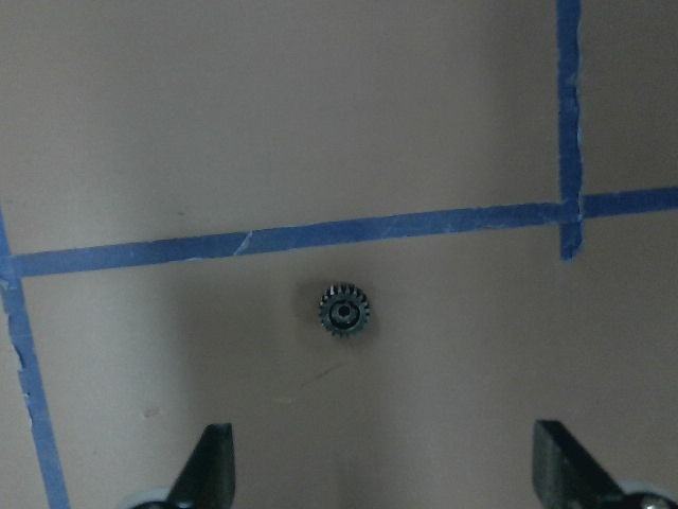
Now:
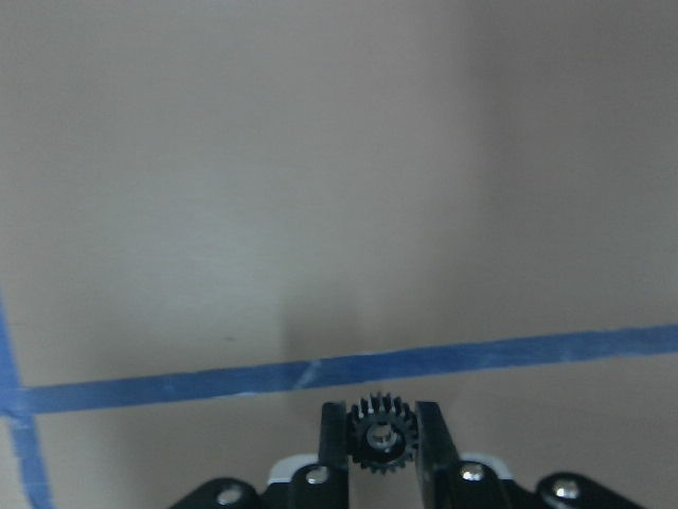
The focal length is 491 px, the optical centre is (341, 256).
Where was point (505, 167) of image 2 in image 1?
[399, 73]
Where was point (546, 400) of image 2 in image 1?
[433, 264]
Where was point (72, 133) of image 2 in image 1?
[47, 39]
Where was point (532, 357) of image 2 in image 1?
[421, 229]
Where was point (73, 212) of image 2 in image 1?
[49, 107]
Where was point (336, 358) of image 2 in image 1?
[266, 230]
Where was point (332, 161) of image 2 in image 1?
[260, 66]
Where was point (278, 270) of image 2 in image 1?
[218, 157]
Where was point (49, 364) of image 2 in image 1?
[31, 234]
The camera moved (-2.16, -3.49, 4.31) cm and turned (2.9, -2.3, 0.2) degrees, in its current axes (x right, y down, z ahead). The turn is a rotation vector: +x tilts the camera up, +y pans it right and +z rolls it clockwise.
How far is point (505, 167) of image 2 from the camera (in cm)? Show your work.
In image 1: (399, 73)
Lens distortion: small
Corrected for the turn = (399, 73) rotated by (-2.9, 2.3, -0.2) degrees = (417, 100)
Parallax in x = 417 - 505 = -88 px
Pixels from centre = 417 - 341 = 76 px
Depth = (focal length · move right - pixels from centre · move ahead) / parallax = (491 · (-2.16) - 76 · 4.31) / (-88) = (-1060.56 - 327.56) / (-88) = -1388.12 / (-88) = 15.8 cm
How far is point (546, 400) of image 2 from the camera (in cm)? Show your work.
In image 1: (433, 264)
Lens distortion: small
Corrected for the turn = (433, 264) rotated by (-2.9, 2.3, -0.2) degrees = (454, 289)
Parallax in y = 289 - 400 = -111 px
Pixels from centre = 289 - 256 = 33 px
Depth = (focal length · move down - pixels from centre · move ahead) / parallax = (491 · (-3.49) - 33 · 4.31) / (-111) = (-1713.59 - 142.23) / (-111) = -1855.82 / (-111) = 16.7 cm
